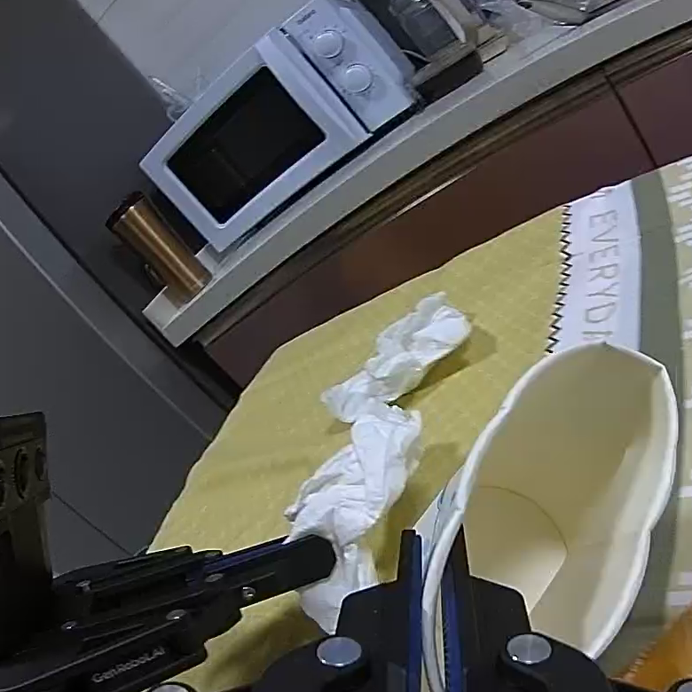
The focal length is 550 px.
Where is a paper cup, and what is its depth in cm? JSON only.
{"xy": [562, 488], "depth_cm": 13.8}
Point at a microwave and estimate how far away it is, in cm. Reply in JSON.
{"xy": [325, 80], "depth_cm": 72.3}
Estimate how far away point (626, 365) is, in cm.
12.1
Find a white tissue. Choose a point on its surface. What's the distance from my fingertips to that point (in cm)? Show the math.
Where the fingertips would meet: at (429, 562), depth ≈ 12.9 cm
White tissue: at (433, 328), depth ≈ 32.3 cm
Ahead = object depth − fingertip depth = 32.3 − 12.9 = 19.4 cm
Right of the fingertips ≈ 0.4 cm
Down from the fingertips ≈ -8.6 cm
Total distance = √(ahead² + right² + down²) = √(19.4² + 0.4² + (-8.6)²) = 21.2 cm
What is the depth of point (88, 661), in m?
0.13
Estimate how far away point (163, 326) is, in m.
0.81
